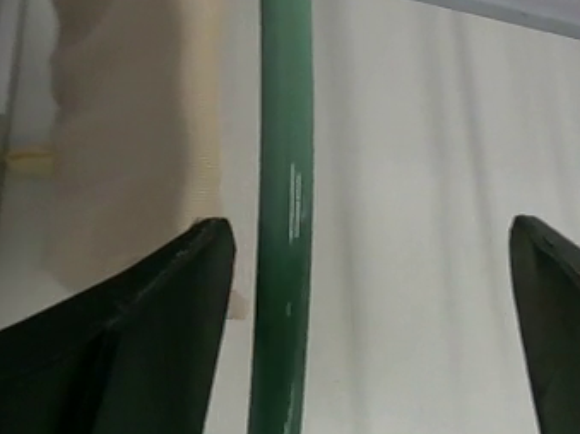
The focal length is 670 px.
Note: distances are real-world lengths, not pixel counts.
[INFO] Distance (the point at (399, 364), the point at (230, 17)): 35.8 centimetres
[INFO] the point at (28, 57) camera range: 55.6 centimetres
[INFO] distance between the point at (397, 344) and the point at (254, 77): 27.8 centimetres
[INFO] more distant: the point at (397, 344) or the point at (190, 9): the point at (397, 344)
